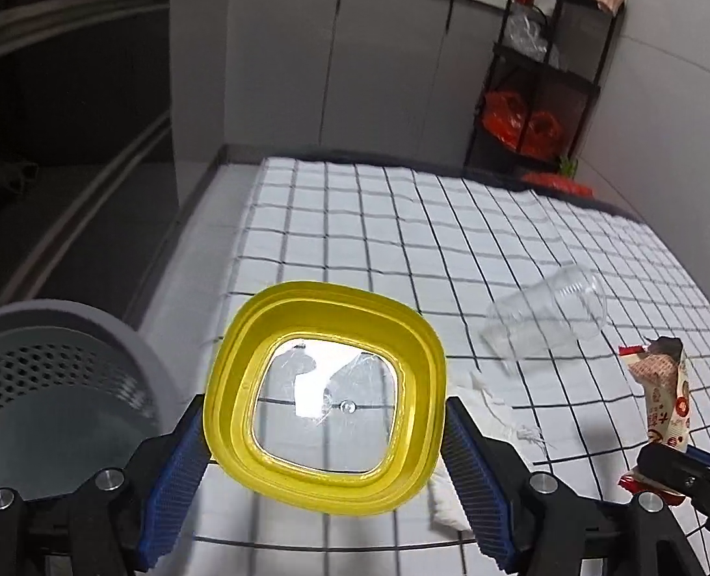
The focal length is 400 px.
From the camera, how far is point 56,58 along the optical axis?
1.088 ft

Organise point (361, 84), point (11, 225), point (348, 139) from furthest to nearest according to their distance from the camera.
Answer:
point (348, 139) > point (361, 84) > point (11, 225)

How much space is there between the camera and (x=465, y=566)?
17.9cm

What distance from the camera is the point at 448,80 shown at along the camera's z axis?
1.206 metres

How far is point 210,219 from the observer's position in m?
1.121

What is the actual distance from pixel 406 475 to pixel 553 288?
242 mm

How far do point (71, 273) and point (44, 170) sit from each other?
16.7cm

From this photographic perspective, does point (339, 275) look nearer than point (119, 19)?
Yes

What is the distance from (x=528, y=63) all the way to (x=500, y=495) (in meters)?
1.124

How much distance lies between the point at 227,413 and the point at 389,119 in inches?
53.55

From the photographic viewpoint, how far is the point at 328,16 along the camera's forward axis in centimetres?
105.6

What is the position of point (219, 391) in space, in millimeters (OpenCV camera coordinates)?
(-40, 31, 112)

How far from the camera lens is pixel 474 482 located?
0.086m

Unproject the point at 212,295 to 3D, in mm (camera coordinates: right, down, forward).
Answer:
(-335, 17, 901)

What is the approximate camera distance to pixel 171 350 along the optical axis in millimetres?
757

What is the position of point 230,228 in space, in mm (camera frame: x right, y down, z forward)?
(-356, -172, 1099)

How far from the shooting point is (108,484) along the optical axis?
0.064 meters

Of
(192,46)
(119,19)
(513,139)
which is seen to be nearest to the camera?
(119,19)

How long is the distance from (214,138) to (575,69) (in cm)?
117.8

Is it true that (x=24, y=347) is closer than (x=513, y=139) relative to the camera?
Yes

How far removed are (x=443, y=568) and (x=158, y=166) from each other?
2.859 ft

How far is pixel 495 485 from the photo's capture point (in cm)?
7.6

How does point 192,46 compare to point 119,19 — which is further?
point 192,46
